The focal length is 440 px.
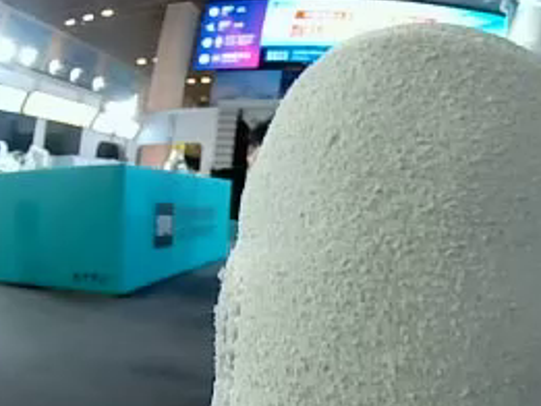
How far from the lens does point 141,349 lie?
30.3 cm

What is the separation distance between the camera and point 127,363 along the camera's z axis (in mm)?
272

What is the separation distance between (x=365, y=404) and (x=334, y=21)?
7103mm

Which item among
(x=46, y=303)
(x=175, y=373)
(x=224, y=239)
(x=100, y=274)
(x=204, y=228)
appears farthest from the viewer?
(x=224, y=239)

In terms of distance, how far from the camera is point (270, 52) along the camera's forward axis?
266.46 inches

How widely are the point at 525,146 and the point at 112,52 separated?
7933 mm

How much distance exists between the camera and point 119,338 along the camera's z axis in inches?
12.63

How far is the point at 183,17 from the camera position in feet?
22.811

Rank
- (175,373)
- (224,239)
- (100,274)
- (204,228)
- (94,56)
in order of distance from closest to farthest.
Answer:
(175,373), (100,274), (204,228), (224,239), (94,56)

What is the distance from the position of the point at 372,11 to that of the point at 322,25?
0.788 meters

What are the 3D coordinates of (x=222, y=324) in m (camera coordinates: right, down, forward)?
(-0.008, 0.018, 0.064)

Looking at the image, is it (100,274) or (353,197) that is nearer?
(353,197)

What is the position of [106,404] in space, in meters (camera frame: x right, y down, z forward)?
(-0.096, 0.100, 0.210)

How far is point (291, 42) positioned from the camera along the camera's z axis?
667.7 centimetres

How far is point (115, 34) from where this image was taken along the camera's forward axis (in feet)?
22.697

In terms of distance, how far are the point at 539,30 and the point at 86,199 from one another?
57.2 cm

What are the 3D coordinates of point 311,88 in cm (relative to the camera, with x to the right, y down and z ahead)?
(0.6, -1.8, 6.8)

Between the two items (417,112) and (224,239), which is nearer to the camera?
(417,112)

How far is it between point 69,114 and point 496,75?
7.544 metres

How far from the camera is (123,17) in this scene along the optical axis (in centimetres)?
689.0

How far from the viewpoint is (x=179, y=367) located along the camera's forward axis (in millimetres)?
270

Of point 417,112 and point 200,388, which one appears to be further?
point 200,388

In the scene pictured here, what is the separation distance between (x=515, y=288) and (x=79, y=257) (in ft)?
1.622
